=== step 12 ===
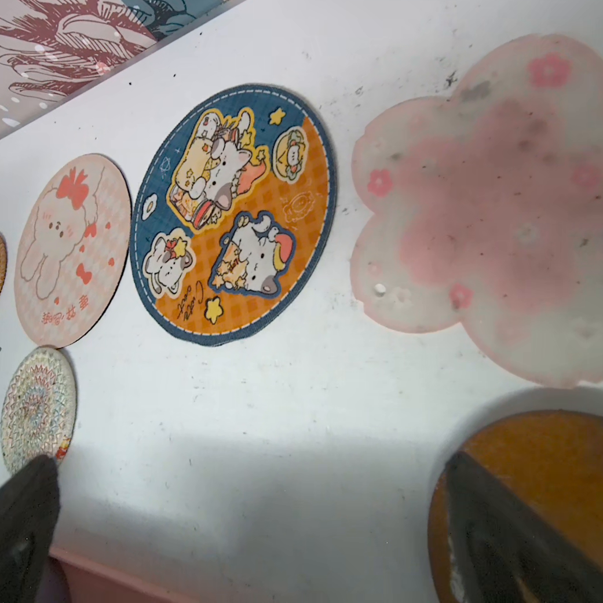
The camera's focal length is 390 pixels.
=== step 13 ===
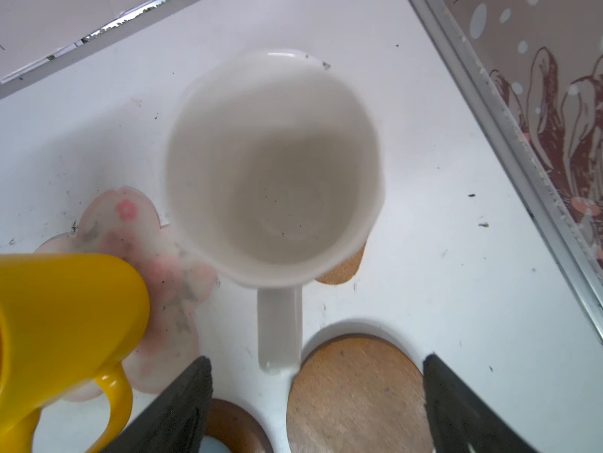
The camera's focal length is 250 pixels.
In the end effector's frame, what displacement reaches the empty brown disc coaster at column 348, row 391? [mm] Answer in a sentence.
Move the gripper 22 mm to the right, 99 mm down and 53 mm forward.

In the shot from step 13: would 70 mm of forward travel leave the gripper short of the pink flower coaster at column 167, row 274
Yep

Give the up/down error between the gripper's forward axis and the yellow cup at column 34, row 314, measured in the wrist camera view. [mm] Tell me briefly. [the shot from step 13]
Approximately 3 mm up.

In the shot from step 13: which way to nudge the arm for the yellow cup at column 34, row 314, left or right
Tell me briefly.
Should be left.

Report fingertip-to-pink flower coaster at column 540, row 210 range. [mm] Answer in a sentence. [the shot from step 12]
The pink flower coaster at column 540, row 210 is 172 mm away.

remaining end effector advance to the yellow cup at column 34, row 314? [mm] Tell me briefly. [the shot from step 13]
Roughly 21 mm ahead of the tips.

